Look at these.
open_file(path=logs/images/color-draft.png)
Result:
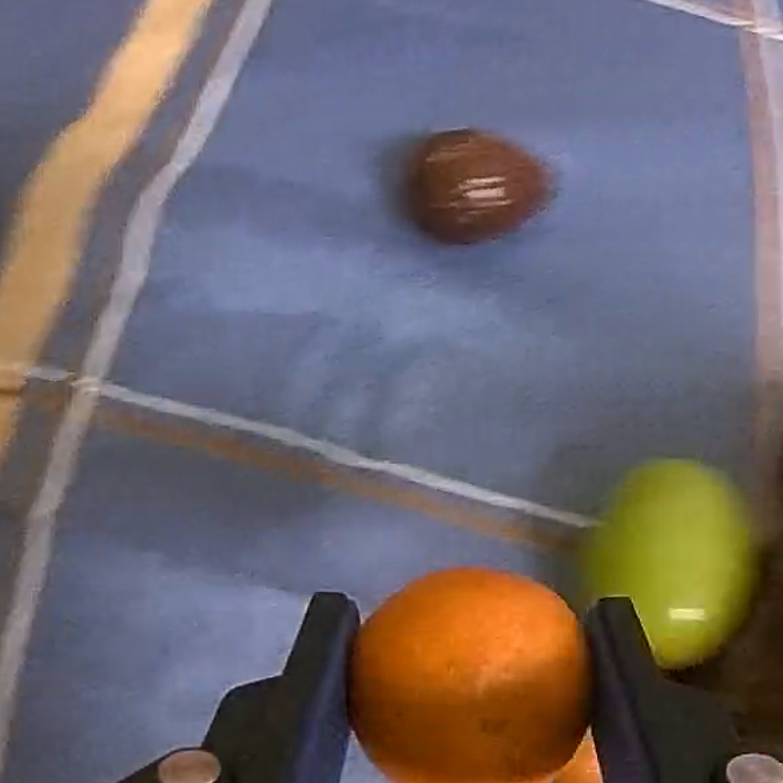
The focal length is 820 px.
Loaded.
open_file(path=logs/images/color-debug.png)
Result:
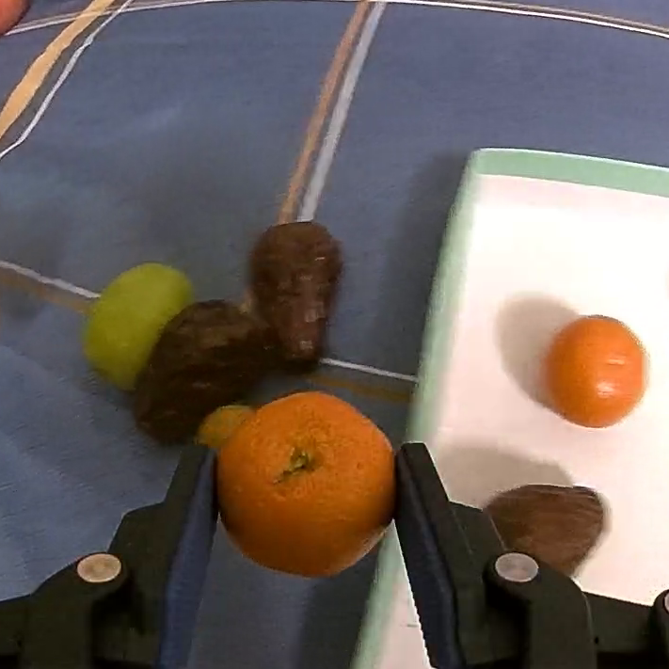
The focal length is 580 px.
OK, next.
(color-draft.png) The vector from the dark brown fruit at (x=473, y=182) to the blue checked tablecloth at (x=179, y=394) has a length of 10.1 centimeters.
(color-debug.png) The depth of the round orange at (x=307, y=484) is 10.3 centimeters.
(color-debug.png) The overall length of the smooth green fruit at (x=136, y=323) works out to 4.8 centimeters.
